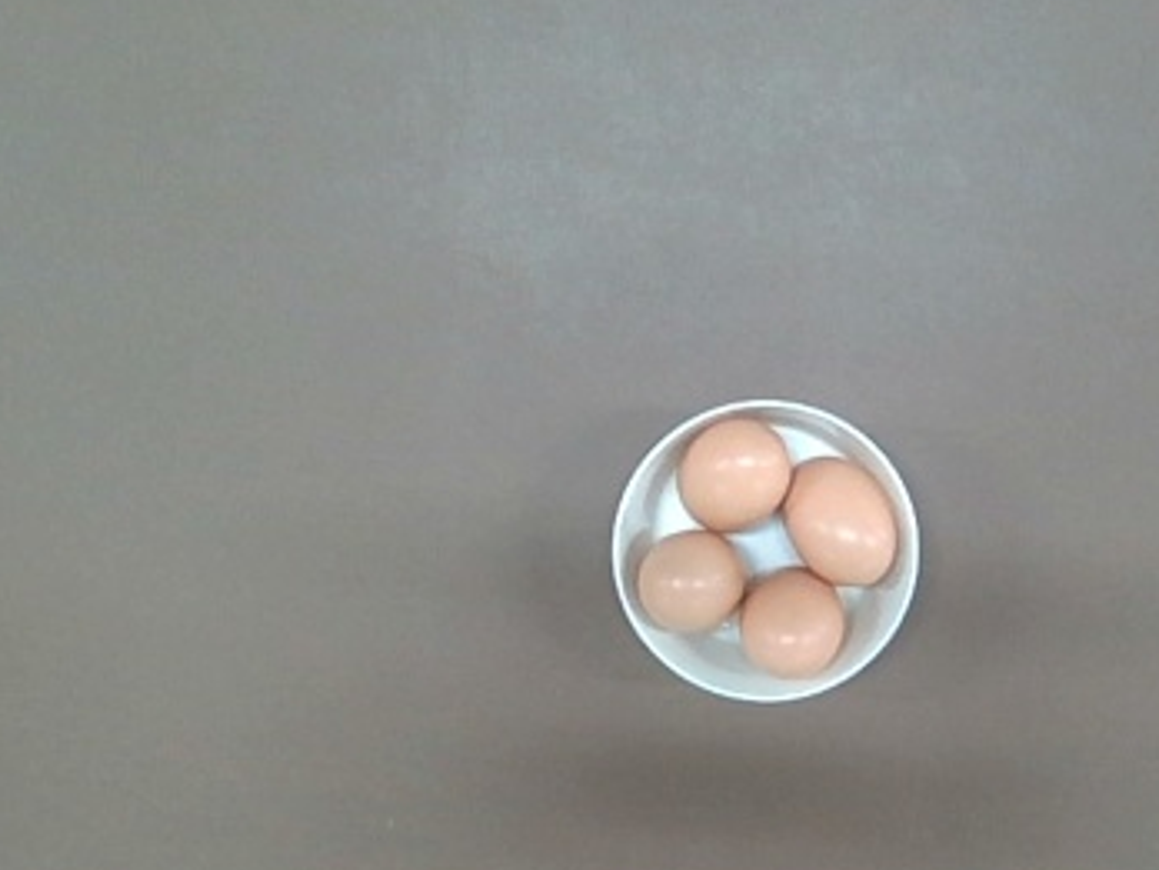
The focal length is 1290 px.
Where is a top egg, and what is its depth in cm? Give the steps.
Location: (734, 468)
Edge pixels: (683, 499), (784, 448)
Size in the image = √((784 − 683)² + (499 − 448)²) = 113 px
Actual size ≈ 4.4 cm
Depth = focal length × actual size ÷ size in the image = 1290 × 4.4 ÷ 113 = 50.2 cm
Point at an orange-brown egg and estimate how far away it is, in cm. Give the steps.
Location: (837, 515)
Edge pixels: (810, 461), (870, 580)
Size in the image = √((870 − 810)² + (580 − 461)²) = 133 px
Actual size ≈ 5.3 cm
Depth = focal length × actual size ÷ size in the image = 1290 × 5.3 ÷ 133 = 51.4 cm
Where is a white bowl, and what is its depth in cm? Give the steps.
Location: (711, 665)
Edge pixels: (614, 551), (917, 551)
Size in the image = 917 − 614 = 303 px
Actual size ≈ 12.1 cm
Depth = focal length × actual size ÷ size in the image = 1290 × 12.1 ÷ 303 = 51.5 cm
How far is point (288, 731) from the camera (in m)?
0.58
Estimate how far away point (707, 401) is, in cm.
53.9
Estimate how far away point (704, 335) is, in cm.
53.4
